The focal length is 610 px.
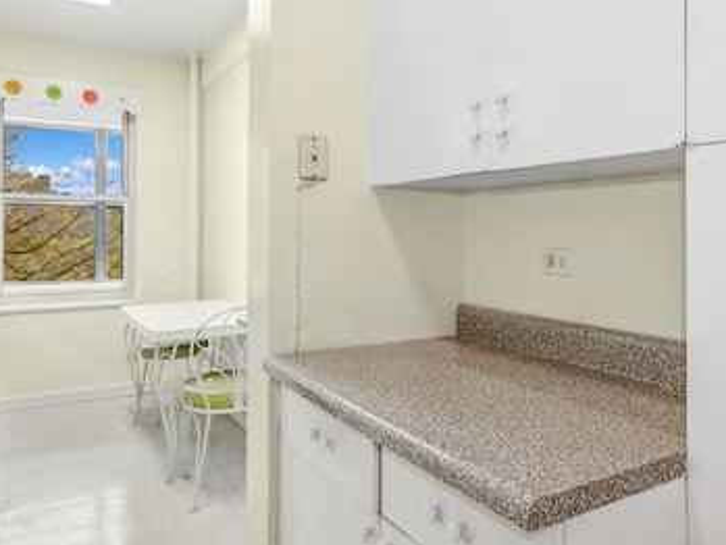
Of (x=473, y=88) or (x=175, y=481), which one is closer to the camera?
(x=473, y=88)

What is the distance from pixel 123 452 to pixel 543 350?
2796mm

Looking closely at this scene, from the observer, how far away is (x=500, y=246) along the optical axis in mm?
1756

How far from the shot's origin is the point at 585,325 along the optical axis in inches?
57.8

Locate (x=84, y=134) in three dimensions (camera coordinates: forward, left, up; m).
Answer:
(4.59, 2.00, 1.02)

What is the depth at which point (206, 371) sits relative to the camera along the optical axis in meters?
3.05

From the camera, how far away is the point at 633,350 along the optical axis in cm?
133

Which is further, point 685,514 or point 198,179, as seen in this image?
point 198,179

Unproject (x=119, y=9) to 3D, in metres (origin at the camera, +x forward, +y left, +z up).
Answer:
(3.63, 1.41, 1.55)

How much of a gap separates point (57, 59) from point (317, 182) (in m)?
3.55

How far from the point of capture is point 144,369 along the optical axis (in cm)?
439

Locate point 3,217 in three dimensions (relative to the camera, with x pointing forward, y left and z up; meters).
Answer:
(4.42, 2.42, 0.40)

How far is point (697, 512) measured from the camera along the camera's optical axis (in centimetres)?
88

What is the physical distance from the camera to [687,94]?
0.84 metres

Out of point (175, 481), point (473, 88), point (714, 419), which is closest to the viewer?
point (714, 419)

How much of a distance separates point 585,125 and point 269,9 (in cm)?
95

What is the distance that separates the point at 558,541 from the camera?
789mm

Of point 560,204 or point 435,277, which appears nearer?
point 560,204

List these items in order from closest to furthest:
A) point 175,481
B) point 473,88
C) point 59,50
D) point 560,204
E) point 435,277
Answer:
point 473,88, point 560,204, point 435,277, point 175,481, point 59,50

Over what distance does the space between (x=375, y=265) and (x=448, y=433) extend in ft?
2.64

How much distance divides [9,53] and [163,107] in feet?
3.25

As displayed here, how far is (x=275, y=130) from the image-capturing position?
1.60m

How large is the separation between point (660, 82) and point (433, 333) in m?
1.11
